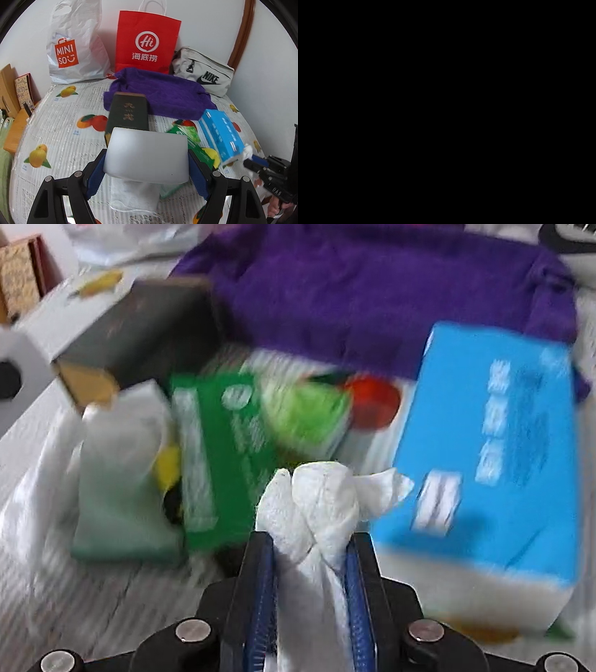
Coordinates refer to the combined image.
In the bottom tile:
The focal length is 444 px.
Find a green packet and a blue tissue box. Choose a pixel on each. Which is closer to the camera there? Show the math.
Green packet: pixel (221, 469), depth ≈ 22.3 cm
Blue tissue box: pixel (488, 469), depth ≈ 17.6 cm
Comparison: 17.6 < 22.3
Answer: blue tissue box
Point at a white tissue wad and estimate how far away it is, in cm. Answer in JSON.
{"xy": [326, 513], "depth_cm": 11.7}
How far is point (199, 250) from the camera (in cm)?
42.1
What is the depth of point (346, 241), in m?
0.46
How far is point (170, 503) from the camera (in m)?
0.21
